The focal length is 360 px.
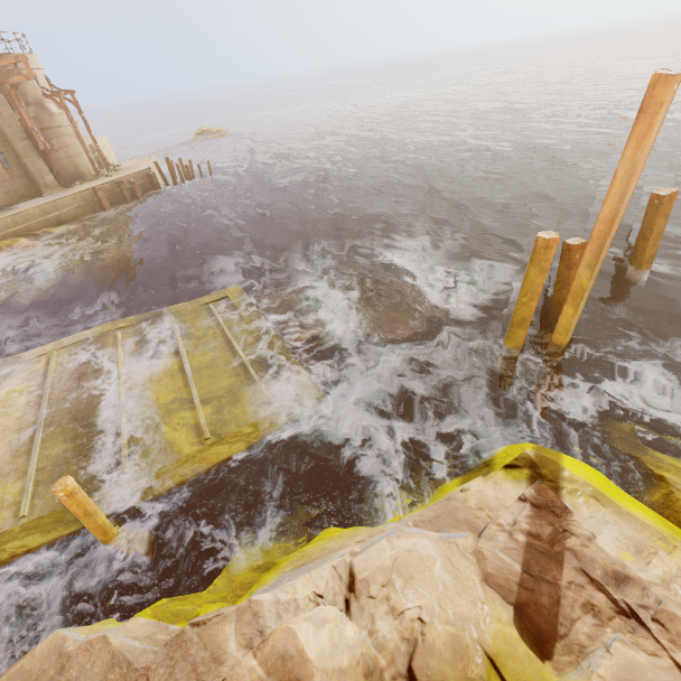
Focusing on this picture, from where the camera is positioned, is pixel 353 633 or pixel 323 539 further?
pixel 323 539

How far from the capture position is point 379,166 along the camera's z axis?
90.3 ft

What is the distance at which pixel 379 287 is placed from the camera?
42.0ft

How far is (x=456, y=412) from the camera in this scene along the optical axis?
8.37m

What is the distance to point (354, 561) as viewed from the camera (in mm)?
4273

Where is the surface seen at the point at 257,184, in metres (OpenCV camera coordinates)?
(-6.55, -12.23, 27.73)

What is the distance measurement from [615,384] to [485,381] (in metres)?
2.85

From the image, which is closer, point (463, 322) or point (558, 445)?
point (558, 445)

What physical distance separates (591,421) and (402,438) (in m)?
4.04

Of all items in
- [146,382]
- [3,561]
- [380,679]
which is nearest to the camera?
[380,679]

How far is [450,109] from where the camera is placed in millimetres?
47001

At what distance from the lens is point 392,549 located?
437cm

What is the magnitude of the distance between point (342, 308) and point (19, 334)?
1224 cm

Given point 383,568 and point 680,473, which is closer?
point 383,568

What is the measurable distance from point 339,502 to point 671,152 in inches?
1118

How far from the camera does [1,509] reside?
6470mm

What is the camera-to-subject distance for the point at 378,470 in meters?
7.44

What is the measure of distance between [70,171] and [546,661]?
103 ft

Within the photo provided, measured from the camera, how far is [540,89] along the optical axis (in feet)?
171

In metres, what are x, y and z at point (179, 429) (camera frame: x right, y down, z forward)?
(-3.50, 1.93, 7.76)

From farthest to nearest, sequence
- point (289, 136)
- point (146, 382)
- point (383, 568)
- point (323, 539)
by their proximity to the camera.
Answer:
point (289, 136)
point (146, 382)
point (323, 539)
point (383, 568)

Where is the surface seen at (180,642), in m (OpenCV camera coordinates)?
(-1.62, 3.06, 3.65)

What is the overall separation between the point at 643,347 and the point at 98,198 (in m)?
28.5
